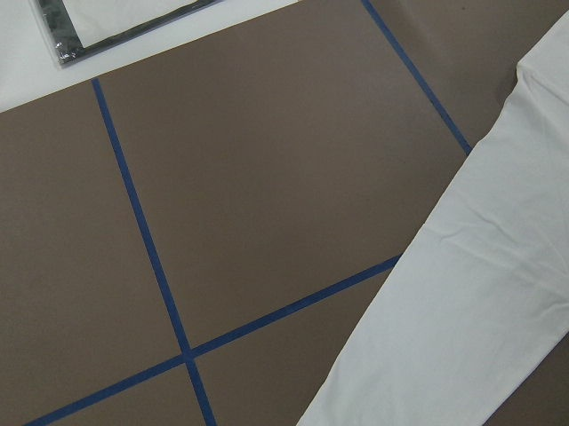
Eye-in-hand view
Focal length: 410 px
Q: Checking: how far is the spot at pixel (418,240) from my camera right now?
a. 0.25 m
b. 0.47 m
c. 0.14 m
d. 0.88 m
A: b. 0.47 m
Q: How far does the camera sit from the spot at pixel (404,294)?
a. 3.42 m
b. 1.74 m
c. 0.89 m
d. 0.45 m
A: d. 0.45 m
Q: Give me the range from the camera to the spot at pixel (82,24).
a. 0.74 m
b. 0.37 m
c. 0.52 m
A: a. 0.74 m
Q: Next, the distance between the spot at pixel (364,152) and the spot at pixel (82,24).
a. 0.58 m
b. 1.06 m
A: a. 0.58 m
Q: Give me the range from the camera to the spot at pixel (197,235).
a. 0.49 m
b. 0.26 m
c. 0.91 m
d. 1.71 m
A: a. 0.49 m
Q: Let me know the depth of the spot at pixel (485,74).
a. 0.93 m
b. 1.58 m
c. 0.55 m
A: c. 0.55 m
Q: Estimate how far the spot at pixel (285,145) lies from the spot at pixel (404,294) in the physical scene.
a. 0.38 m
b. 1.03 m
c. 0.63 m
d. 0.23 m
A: d. 0.23 m
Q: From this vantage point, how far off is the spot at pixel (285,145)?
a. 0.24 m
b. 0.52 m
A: b. 0.52 m
